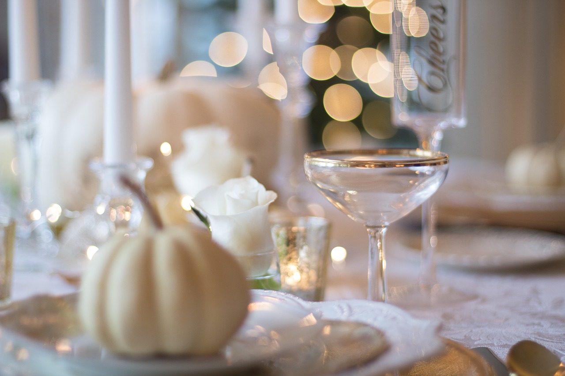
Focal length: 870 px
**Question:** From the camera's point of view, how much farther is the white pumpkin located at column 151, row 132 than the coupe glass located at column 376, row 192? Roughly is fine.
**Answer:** Compared with the coupe glass located at column 376, row 192, the white pumpkin located at column 151, row 132 is farther from the lens by 399 millimetres.

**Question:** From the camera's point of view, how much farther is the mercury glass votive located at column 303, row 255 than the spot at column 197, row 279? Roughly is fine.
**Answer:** Compared with the spot at column 197, row 279, the mercury glass votive located at column 303, row 255 is farther from the lens by 191 millimetres.

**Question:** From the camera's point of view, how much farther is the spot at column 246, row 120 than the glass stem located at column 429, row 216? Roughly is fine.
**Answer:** Compared with the glass stem located at column 429, row 216, the spot at column 246, row 120 is farther from the lens by 299 millimetres.

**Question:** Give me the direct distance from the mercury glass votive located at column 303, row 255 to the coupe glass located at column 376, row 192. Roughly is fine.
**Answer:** Going straight from the mercury glass votive located at column 303, row 255 to the coupe glass located at column 376, row 192 covers 115 millimetres.

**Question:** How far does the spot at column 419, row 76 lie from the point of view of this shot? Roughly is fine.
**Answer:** From the lens, the spot at column 419, row 76 is about 666 millimetres away.

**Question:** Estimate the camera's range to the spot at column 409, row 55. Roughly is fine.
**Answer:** The range from the camera to the spot at column 409, row 55 is 660 millimetres.

